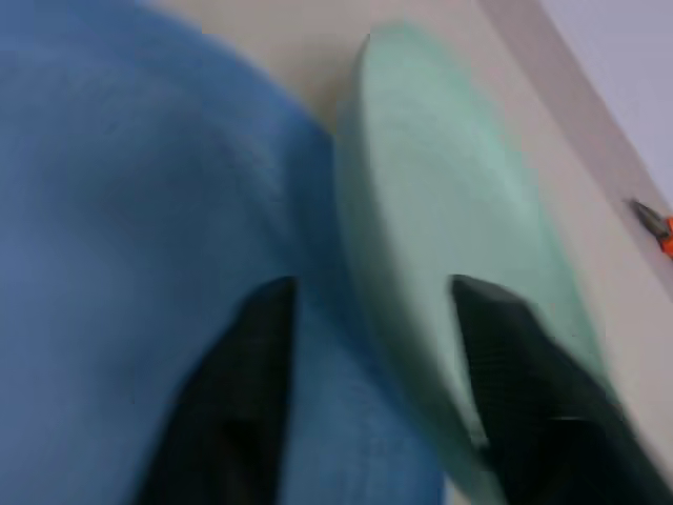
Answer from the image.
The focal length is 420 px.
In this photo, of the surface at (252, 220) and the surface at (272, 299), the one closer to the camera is the surface at (272, 299).
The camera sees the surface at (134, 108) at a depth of 11.5 cm.
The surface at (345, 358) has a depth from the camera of 12.7 cm.
